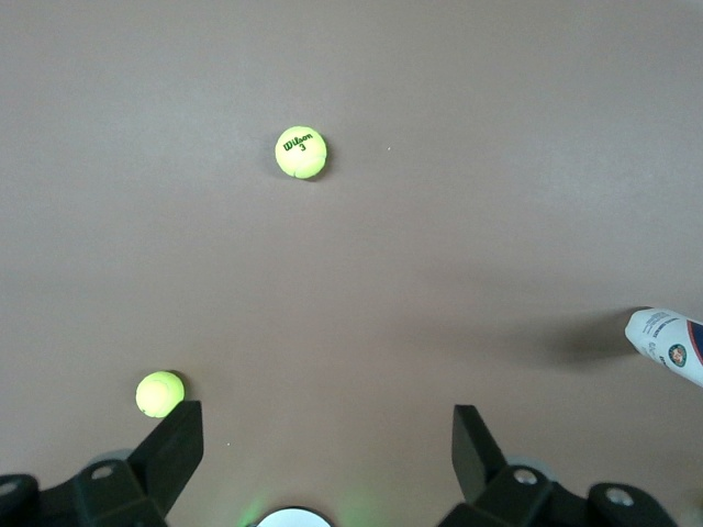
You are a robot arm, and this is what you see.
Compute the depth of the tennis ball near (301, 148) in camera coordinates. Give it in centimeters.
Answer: 56.1 cm
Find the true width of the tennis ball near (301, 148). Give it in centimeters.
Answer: 6.8 cm
